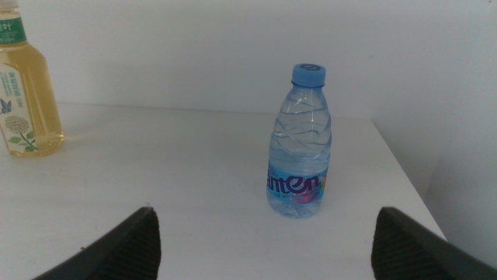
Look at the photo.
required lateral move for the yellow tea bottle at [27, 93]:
left
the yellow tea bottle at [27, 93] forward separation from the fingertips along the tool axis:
333 mm
